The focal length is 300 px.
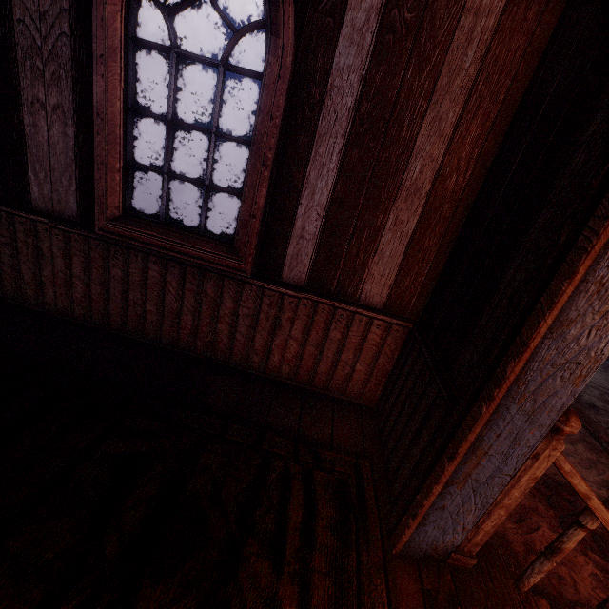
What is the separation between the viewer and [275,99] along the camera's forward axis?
1.81m

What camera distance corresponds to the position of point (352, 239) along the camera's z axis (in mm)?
2152

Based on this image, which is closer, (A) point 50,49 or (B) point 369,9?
(B) point 369,9

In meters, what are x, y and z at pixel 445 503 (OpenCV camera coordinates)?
(0.67, 0.94, 1.44)

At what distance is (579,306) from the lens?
1028mm

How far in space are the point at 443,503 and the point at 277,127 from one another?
224 cm

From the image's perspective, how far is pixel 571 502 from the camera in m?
3.45

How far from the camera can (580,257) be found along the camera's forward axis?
0.96 metres

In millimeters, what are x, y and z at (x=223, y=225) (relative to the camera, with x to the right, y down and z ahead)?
(-2601, -2510, 9734)

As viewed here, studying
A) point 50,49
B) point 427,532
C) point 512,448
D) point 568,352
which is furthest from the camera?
point 50,49

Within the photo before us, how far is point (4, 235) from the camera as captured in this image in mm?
2404

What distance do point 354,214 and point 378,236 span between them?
23 centimetres

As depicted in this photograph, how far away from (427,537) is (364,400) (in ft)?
3.71

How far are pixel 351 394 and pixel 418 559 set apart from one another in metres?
1.17

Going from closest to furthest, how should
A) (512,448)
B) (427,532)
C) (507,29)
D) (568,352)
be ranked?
(568,352) < (512,448) < (427,532) < (507,29)

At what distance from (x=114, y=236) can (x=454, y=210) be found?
7.91 feet

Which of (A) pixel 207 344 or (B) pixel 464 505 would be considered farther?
(A) pixel 207 344

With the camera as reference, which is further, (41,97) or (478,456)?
(41,97)

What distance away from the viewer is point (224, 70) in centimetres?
188

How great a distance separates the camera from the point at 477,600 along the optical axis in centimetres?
147

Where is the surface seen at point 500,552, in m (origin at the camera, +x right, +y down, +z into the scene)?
(1.10, 1.39, 1.71)

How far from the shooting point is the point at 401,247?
7.02 ft

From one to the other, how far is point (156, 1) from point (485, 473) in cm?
304
